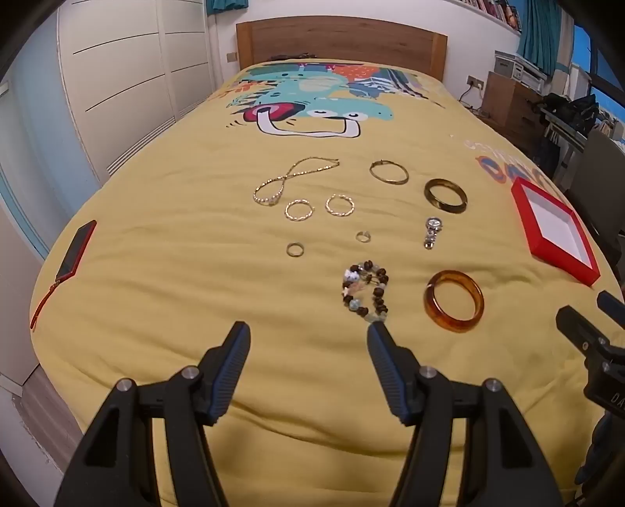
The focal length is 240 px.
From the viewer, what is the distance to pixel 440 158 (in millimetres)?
407

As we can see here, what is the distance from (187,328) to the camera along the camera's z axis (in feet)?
0.719

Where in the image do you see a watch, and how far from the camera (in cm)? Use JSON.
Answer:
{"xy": [432, 231], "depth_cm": 29.0}

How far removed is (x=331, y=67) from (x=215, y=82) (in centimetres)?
104.9

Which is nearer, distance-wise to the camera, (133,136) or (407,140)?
(407,140)

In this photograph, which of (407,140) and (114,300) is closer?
(114,300)

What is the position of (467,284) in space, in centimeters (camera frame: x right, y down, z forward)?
(18.1, 2.5, 23.1)

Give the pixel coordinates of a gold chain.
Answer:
[286, 177]

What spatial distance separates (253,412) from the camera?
17.0cm

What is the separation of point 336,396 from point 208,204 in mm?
313

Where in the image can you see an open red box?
(555, 228)

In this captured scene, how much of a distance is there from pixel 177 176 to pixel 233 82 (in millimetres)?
1101

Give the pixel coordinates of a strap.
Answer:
(43, 302)

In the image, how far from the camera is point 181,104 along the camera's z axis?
111.3 cm

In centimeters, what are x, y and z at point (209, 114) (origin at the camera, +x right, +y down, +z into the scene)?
(-35.7, -53.1, 68.1)

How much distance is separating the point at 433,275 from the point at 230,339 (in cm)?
22.8

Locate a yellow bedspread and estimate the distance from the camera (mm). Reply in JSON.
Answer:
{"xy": [195, 295], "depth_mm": 243}

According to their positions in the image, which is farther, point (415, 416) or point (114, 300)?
point (114, 300)

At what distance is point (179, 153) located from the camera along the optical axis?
1.597 feet

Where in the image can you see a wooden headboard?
(340, 39)

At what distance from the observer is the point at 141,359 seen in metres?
0.194

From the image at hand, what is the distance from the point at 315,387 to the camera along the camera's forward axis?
185mm

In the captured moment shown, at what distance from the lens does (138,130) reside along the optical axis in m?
0.832
